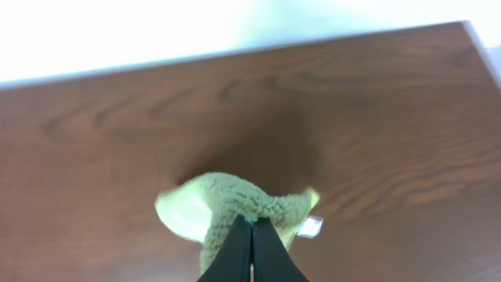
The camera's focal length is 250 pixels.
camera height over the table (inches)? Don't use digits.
seventeen inches
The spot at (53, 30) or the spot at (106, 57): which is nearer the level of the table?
the spot at (106, 57)
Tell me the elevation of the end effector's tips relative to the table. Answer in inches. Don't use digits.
fourteen inches
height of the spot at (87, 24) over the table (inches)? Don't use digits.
four inches
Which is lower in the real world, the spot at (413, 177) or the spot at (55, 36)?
the spot at (413, 177)
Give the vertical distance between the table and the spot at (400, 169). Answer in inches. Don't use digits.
zero inches
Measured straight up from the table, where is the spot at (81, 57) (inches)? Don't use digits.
one inch
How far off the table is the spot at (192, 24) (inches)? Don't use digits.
three inches
